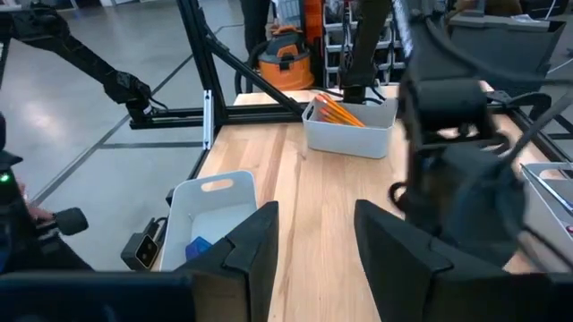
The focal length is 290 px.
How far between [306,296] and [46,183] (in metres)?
2.521

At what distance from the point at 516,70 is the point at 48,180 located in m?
3.251

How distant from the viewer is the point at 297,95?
867 millimetres

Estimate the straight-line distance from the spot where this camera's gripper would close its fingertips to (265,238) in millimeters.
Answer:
38

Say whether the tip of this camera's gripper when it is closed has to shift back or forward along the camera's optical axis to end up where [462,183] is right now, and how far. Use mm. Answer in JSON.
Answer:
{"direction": "forward", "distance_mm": 120}

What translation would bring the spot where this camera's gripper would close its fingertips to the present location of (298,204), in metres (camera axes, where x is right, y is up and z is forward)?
(0.010, -0.062, 0.436)

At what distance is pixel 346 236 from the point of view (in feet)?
1.570

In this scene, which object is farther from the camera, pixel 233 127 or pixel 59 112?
pixel 59 112

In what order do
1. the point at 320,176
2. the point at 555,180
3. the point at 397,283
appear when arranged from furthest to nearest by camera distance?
the point at 320,176, the point at 555,180, the point at 397,283

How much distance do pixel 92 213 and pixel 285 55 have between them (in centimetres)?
172.7

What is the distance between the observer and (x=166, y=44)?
13.556 feet

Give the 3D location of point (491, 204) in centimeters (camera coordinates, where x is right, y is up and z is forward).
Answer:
(16.4, -3.4, 23.0)

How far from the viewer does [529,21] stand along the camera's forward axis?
164.8 cm

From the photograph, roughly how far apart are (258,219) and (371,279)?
40 mm

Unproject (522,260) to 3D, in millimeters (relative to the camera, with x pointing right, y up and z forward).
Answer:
(338, -143, 412)

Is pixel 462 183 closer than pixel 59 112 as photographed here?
Yes

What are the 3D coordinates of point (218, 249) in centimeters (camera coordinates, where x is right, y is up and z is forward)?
(-1.6, -2.0, 6.7)

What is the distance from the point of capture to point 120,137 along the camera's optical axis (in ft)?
8.412

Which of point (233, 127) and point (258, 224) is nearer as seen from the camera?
point (258, 224)

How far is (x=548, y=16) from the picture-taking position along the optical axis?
1.910 metres

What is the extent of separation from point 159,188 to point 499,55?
7.549 feet

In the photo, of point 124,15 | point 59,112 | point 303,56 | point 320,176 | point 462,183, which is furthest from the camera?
point 124,15

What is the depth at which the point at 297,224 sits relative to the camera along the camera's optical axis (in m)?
0.508

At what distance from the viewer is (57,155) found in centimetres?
241.9

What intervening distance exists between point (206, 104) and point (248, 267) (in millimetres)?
723

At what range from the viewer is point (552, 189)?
424 mm

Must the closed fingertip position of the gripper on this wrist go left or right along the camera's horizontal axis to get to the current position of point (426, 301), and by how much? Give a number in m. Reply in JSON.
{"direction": "right", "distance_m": 0.019}
